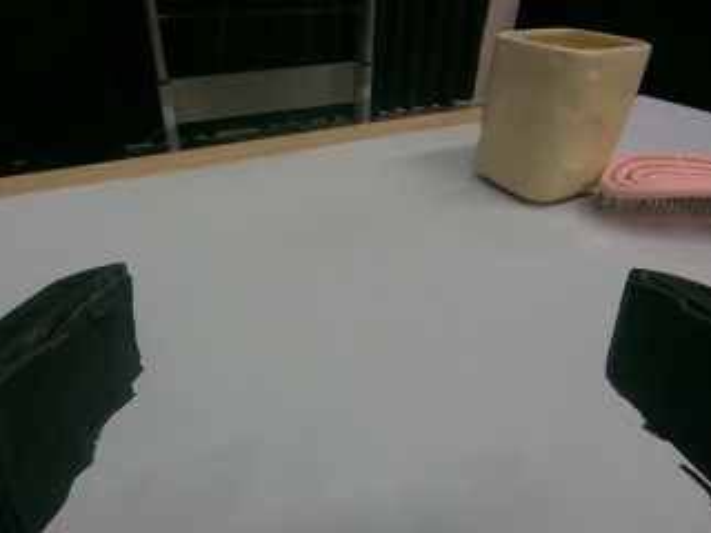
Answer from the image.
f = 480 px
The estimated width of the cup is 3.8 inches.
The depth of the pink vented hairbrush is 12.6 inches.
